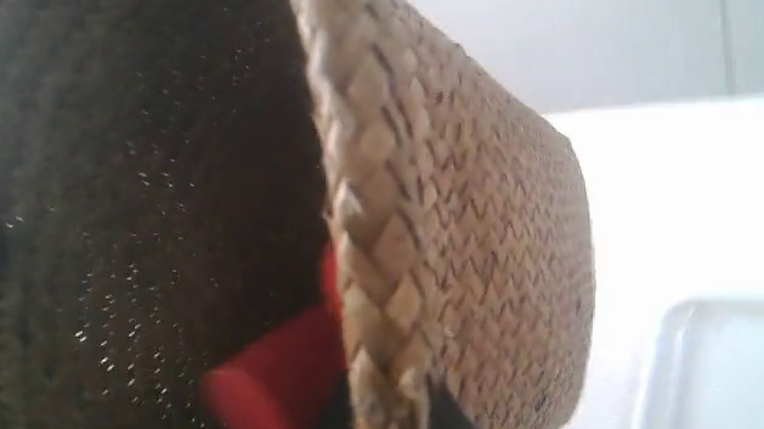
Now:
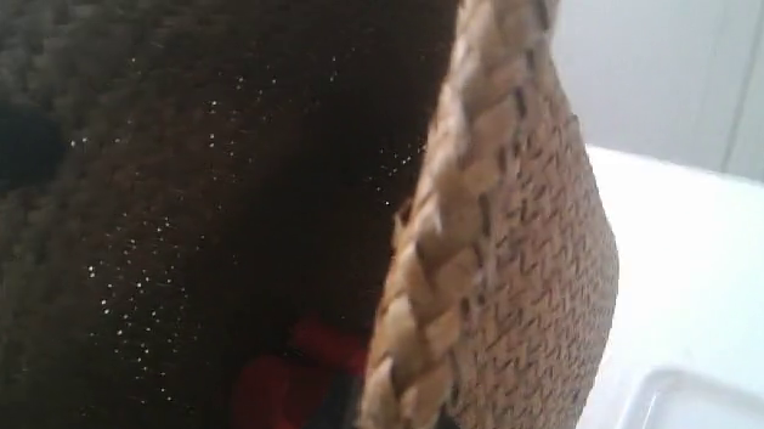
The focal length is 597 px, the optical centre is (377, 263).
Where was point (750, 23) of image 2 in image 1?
out of view
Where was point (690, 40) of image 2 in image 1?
out of view
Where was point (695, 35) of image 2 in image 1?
out of view
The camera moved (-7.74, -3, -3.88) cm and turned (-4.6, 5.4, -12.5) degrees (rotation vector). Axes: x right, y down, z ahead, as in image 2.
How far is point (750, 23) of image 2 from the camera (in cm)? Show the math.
Match in image 1: out of view, so can't triangulate
Estimated depth ~ 84.7 cm
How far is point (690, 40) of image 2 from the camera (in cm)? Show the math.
Match in image 1: out of view, so can't triangulate
Estimated depth ~ 87.8 cm
